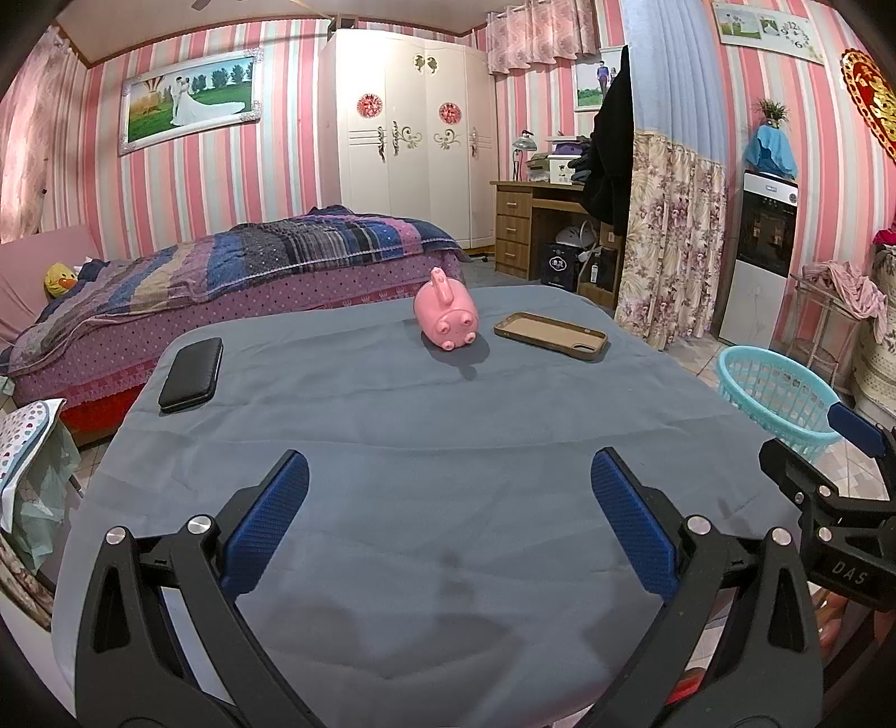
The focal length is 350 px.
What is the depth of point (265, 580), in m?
0.166
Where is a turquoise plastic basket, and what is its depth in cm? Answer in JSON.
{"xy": [742, 370], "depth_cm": 42.3}
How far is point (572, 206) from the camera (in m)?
1.947
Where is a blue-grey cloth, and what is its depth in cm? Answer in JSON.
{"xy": [449, 574], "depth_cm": 18.2}
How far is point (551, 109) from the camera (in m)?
2.302
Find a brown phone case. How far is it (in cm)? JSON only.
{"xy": [580, 342], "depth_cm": 43.8}
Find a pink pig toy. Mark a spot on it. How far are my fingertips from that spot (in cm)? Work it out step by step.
Where the fingertips would meet: at (446, 446), depth ≈ 13.1 cm
Pink pig toy: at (446, 314), depth ≈ 40.9 cm
Forward = object depth - fingertip depth = 40.9 - 13.1 = 27.8 cm
Right of the fingertips ≈ -0.1 cm
Down from the fingertips ≈ -8.5 cm
Straight-line distance = √(forward² + right² + down²) = √(27.8² + (-0.1)² + (-8.5)²) = 29.1 cm
